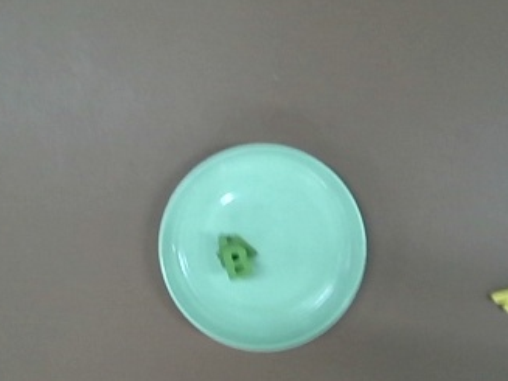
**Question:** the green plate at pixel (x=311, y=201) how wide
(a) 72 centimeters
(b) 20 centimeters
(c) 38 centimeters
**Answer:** (b)

